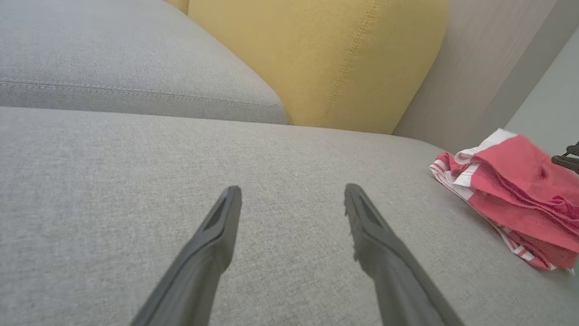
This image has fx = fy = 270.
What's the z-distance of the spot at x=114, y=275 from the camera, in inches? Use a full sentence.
The camera sees the spot at x=114, y=275 at a depth of 4.7 in.
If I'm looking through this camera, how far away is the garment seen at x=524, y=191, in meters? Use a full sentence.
In camera coordinates, the garment seen at x=524, y=191 has a depth of 0.253 m.
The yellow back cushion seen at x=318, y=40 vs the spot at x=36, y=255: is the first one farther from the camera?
yes
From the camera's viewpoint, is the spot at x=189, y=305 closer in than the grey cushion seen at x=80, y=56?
yes
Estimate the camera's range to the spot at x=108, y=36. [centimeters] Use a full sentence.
The spot at x=108, y=36 sits 46.4 cm from the camera.
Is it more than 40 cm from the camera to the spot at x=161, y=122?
no
